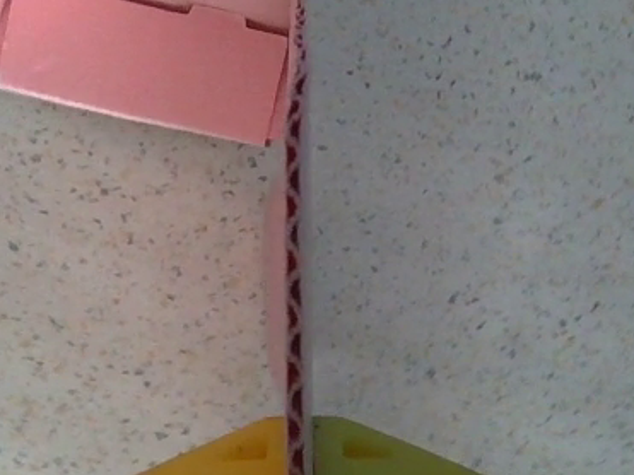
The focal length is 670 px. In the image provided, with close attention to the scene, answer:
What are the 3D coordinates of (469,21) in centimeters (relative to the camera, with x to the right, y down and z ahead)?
(6.2, -8.9, 27.1)

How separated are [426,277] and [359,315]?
31 mm

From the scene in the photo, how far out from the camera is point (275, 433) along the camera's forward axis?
3.42 inches

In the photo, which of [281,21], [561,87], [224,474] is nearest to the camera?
[224,474]

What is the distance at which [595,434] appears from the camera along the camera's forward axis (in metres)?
0.287

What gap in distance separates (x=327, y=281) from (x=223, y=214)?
0.049m

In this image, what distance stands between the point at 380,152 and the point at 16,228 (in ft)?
0.479

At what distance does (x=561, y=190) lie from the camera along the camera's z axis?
11.00 inches

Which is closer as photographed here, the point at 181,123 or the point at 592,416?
the point at 181,123

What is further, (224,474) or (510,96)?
(510,96)

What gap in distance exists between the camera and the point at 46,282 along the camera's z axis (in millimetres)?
257

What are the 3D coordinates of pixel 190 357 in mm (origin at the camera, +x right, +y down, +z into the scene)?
(-50, 47, 265)

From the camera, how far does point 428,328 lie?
0.276 meters

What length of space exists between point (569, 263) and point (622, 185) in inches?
1.58

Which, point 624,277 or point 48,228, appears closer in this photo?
point 48,228

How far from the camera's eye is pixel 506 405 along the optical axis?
28.1 cm

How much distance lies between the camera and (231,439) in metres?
0.084

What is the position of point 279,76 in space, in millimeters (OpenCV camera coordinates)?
(-13, -55, 227)

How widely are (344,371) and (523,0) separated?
0.169m

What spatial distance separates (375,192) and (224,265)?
67mm

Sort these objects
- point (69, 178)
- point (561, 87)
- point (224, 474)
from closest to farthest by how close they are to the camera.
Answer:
point (224, 474)
point (69, 178)
point (561, 87)

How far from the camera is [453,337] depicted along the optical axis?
10.92 inches

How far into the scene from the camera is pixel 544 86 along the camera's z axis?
276mm
